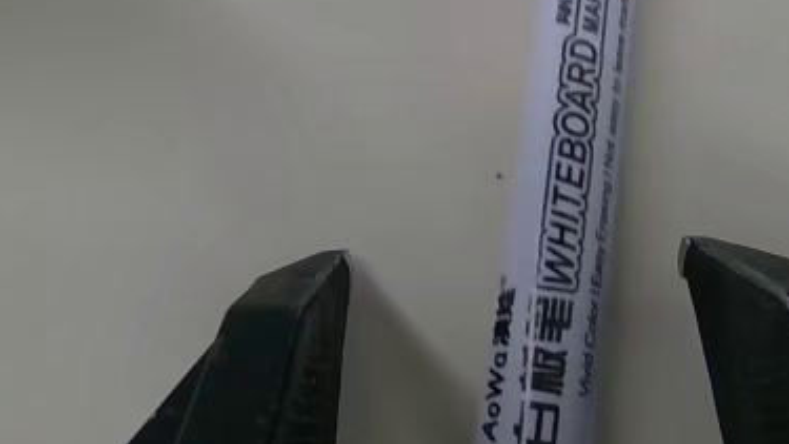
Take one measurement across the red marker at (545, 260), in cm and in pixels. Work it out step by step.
Physical span ≈ 1.3 cm
Edges: (507, 255), (610, 269)
Apparent span = √((610 − 507)² + (269 − 255)²) = 104 px
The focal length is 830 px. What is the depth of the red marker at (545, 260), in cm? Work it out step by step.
Depth = focal length × physical span ÷ apparent span = 830 × 1.3 ÷ 104 = 10.4 cm
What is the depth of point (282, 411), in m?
0.07
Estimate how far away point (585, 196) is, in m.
0.10
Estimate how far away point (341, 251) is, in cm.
11.1
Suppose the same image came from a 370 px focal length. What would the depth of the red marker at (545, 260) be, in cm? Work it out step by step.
Depth = focal length × physical span ÷ apparent span = 370 × 1.3 ÷ 104 = 4.6 cm
